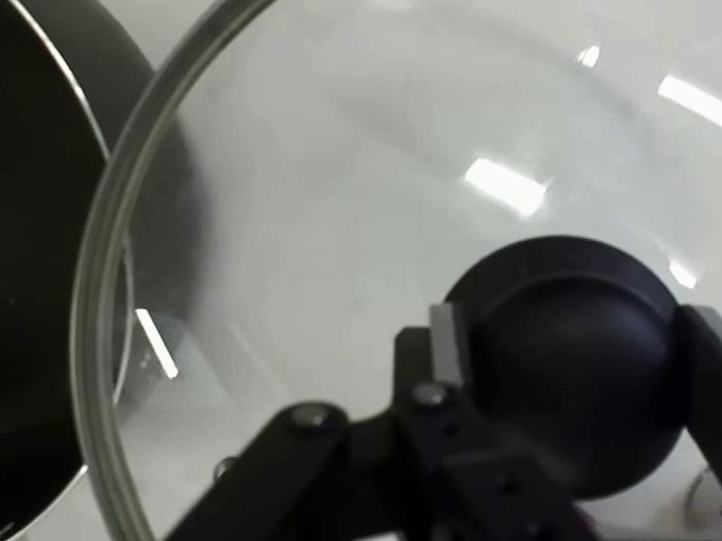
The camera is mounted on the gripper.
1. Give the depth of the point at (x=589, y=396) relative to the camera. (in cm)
15.7 cm.
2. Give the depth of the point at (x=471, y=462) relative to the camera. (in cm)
10.1 cm.
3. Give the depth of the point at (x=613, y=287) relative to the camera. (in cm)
16.3 cm.
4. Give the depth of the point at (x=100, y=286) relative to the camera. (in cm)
22.6 cm.
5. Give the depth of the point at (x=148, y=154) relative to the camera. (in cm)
22.4 cm.
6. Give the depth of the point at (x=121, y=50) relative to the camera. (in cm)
29.2 cm.
